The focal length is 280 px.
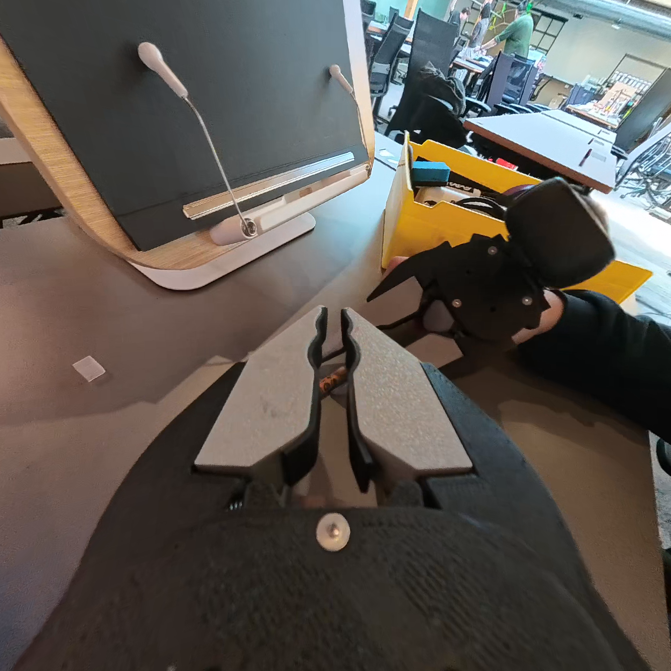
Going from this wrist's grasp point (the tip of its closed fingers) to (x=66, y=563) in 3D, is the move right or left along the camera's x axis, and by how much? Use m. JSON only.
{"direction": "left", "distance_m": 0.130}

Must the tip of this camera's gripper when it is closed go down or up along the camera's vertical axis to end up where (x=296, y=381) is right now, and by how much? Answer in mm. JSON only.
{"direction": "down", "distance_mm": 29}

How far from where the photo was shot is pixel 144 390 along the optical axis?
0.195 meters

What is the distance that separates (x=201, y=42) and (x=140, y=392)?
0.219m

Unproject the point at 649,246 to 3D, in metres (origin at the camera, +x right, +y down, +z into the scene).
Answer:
(3.659, -1.038, 3.284)

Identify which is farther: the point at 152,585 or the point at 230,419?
the point at 230,419

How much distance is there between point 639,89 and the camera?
4.225 m

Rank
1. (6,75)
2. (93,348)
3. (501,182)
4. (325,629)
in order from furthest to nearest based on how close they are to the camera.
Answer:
(501,182)
(93,348)
(6,75)
(325,629)

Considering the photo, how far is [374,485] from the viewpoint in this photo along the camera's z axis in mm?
193

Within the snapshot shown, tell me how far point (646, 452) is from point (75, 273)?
554 mm

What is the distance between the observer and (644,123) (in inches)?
160.63

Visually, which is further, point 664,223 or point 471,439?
point 664,223

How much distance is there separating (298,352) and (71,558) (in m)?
0.160

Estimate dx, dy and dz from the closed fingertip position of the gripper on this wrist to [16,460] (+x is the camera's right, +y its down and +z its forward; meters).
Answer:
(-0.175, 0.084, 0.003)

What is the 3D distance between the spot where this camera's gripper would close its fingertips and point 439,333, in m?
0.090

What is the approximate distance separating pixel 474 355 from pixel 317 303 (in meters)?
0.158

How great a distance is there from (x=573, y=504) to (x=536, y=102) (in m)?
6.773

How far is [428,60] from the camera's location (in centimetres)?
172.0

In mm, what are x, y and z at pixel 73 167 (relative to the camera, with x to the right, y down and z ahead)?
(-118, -76, 127)

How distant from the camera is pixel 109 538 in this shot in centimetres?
5.2

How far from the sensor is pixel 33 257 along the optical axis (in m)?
0.241

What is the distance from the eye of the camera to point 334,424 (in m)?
0.215

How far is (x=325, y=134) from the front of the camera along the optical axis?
0.268 m

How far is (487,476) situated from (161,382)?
0.212 m

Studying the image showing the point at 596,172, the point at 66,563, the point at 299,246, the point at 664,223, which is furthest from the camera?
the point at 664,223

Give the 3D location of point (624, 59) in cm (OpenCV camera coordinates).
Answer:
(440.0, -420.3, 428.3)

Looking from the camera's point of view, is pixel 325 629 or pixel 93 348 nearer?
pixel 325 629
